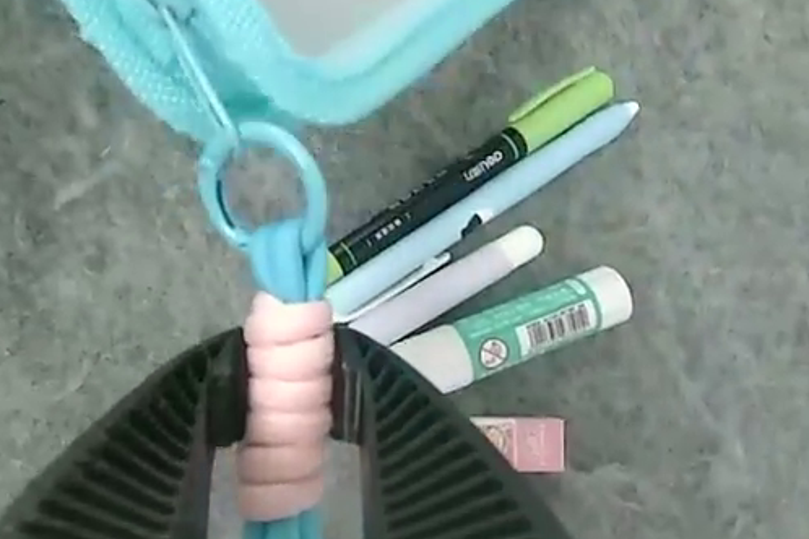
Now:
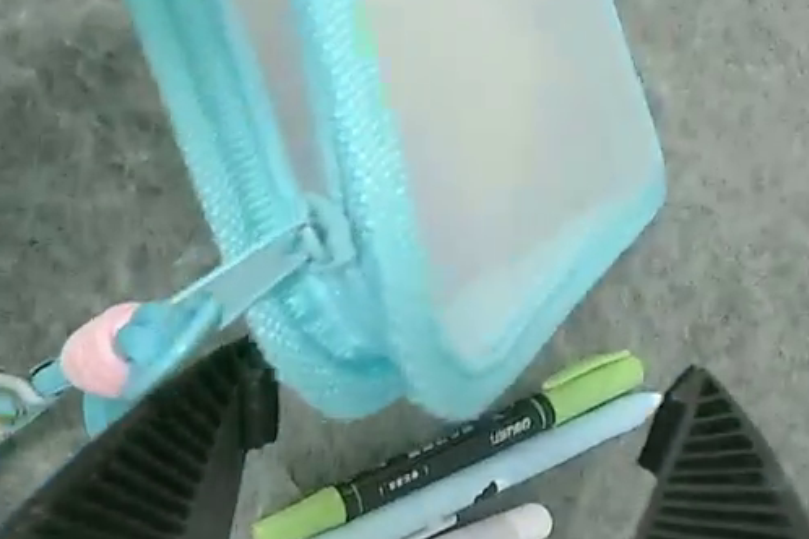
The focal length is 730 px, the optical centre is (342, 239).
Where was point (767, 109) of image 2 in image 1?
out of view
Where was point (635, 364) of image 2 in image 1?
[603, 79]
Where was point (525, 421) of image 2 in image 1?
[496, 154]
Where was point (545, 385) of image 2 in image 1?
[511, 118]
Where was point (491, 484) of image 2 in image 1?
[474, 218]
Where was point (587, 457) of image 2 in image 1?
[569, 175]
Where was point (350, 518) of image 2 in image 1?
[346, 272]
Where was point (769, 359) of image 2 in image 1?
[754, 45]
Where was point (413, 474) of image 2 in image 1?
[396, 223]
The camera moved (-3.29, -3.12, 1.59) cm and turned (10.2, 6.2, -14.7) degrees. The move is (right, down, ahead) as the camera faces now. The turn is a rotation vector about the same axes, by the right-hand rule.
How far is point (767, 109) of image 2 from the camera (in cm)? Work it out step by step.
Match in image 1: out of view, so can't triangulate
Estimated depth ≈ 31.7 cm
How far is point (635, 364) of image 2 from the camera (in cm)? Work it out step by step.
Match in image 1: (603, 79)
Lens distortion: small
Without the rotation = (603, 79) rotated by (-10.2, -6.2, 14.7) degrees = (528, 271)
Shift in x = 528 − 635 = -107 px
Pixels from centre = 528 − 342 = 186 px
Depth = (focal length × move right − pixels from centre × move ahead) / shift = (730 × (-3.29) − 186 × 1.59) / (-107) = (-2401.7 − 295.74) / (-107) = -2697.44 / (-107) = 25.2 cm
